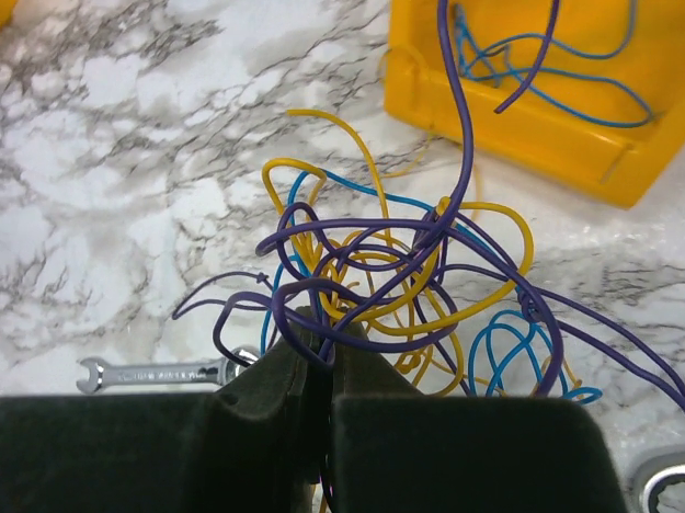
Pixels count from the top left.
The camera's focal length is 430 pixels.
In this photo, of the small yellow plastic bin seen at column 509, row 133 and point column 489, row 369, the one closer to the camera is the small yellow plastic bin seen at column 509, row 133.
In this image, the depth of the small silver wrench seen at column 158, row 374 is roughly 28.0 cm.
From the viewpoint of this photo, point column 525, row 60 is 21.7 cm away.
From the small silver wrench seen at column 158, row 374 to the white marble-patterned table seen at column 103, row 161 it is 16.2 cm.
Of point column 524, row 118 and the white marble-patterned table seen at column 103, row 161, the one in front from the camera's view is point column 524, row 118.
